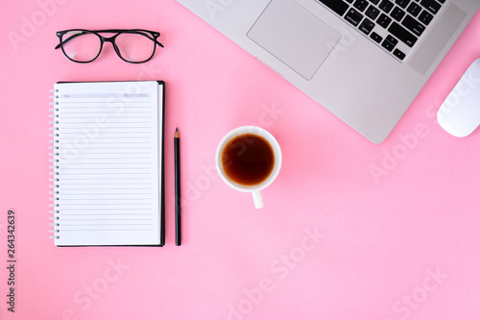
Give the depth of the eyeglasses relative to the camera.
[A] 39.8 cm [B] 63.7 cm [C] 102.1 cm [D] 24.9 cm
B

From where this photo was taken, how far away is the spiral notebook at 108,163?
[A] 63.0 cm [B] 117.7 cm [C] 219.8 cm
A

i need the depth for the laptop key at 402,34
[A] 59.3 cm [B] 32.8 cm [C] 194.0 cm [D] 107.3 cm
A

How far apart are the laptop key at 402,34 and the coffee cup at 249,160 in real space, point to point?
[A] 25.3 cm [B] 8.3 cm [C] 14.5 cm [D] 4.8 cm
A

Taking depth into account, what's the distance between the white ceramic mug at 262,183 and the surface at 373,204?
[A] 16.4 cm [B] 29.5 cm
A

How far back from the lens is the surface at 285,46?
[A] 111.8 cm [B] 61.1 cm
B

